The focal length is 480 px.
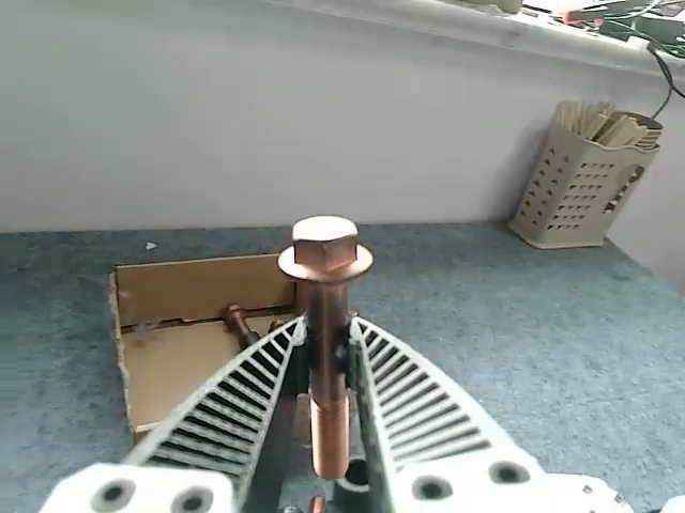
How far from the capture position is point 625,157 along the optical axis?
0.616 m

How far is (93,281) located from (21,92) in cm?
16.6

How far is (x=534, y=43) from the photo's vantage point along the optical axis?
1.701 feet

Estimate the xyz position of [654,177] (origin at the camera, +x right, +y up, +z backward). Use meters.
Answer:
(0.489, 0.123, -0.759)

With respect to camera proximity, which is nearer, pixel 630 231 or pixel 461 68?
pixel 461 68

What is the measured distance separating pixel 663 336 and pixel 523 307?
0.174 metres

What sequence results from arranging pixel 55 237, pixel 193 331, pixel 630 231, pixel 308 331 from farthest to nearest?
1. pixel 630 231
2. pixel 55 237
3. pixel 193 331
4. pixel 308 331

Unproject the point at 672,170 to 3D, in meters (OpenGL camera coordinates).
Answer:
(0.522, 0.136, -0.765)

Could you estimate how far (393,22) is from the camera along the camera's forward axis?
44.9 centimetres

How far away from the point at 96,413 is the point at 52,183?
0.779ft

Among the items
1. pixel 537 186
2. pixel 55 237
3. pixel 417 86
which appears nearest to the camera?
pixel 55 237

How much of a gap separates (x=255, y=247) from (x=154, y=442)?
1.474 feet

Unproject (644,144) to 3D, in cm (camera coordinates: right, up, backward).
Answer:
(38.3, 14.1, -61.4)

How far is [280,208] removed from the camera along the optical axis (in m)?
0.560

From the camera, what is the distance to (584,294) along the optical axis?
0.601 metres

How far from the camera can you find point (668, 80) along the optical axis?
0.626 m

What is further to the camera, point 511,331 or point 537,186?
point 537,186

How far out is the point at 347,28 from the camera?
1.515 ft

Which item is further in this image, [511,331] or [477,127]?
[477,127]

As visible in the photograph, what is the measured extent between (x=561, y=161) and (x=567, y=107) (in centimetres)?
6.7

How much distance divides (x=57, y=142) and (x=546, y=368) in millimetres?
498

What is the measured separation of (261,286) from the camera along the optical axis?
426mm

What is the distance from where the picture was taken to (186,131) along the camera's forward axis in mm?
468
